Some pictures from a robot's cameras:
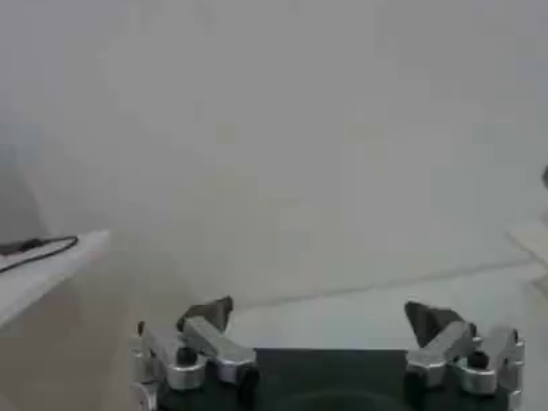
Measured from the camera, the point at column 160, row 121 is 71.8 centimetres away.
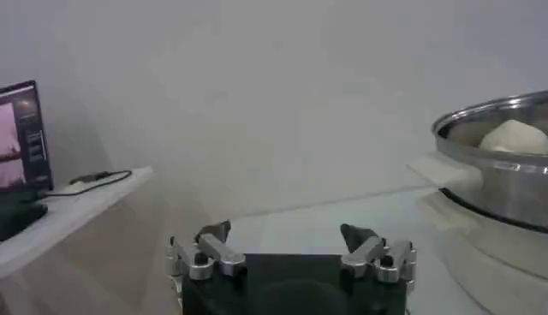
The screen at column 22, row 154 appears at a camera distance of 65.2 centimetres.
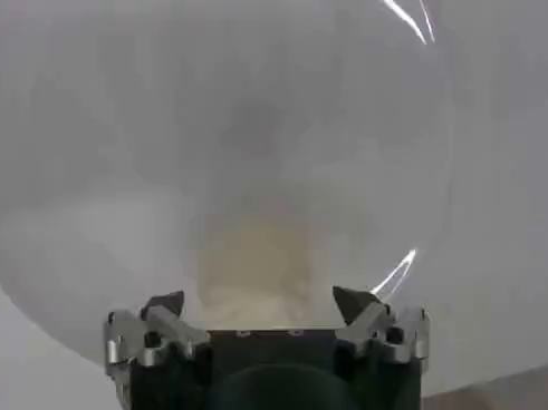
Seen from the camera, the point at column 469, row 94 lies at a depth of 29.0 centimetres.
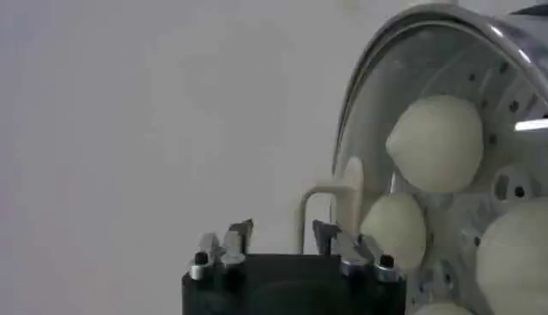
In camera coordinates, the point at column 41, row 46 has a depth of 49.3 centimetres.
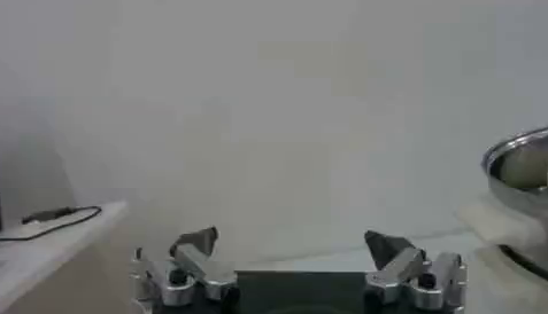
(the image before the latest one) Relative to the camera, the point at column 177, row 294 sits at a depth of 52.3 centimetres.
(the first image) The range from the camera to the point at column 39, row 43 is 72.4 centimetres.
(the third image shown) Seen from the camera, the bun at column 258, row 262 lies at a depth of 25.1 centimetres.
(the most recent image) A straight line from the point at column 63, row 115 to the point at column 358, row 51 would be 61.1 centimetres long.
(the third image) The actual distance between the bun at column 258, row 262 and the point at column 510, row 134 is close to 23.0 centimetres.
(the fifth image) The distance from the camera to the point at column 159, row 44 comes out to 71.1 centimetres.
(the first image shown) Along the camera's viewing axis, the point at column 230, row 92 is 68.0 centimetres out.
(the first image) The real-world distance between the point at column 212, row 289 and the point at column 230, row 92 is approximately 34.3 centimetres.
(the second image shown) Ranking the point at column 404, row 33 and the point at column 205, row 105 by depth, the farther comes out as the point at column 205, row 105.
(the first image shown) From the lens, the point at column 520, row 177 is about 62.6 centimetres away.
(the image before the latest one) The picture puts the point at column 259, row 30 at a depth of 49.4 centimetres.
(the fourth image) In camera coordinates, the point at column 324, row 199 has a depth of 51.5 centimetres.
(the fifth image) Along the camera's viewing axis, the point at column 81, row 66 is 75.2 centimetres out.
